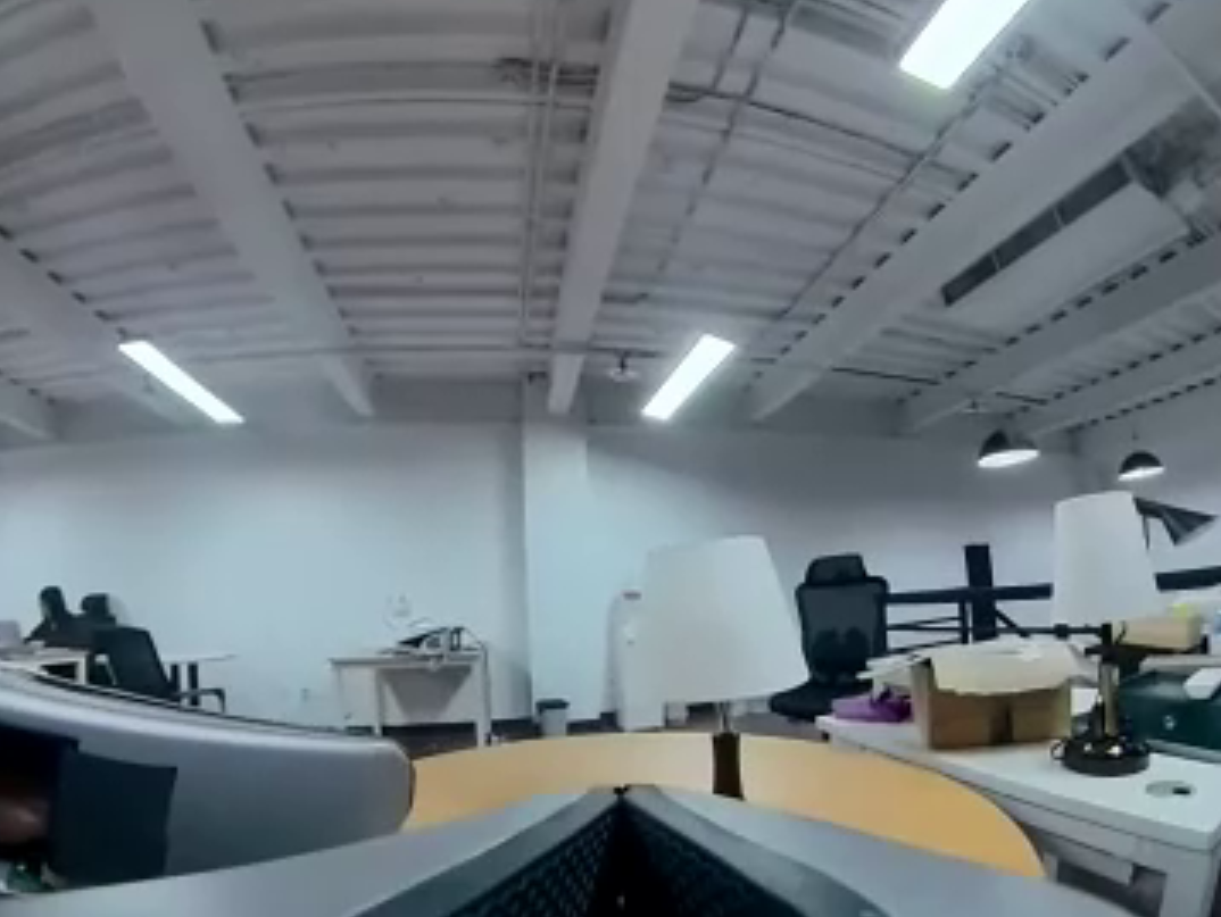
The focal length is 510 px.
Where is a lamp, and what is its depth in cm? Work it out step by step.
Pixel: (717, 632)
Edge pixels: (649, 683), (798, 649)
Size in pixels = √((798 − 649)² + (683 − 649)²) = 153 px
Actual size ≈ 16.7 cm
Distance = focal length × actual size / size in pixels = 510 × 16.7 / 153 = 55.7 cm
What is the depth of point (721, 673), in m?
0.51
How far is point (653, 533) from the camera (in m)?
4.50
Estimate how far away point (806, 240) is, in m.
2.63
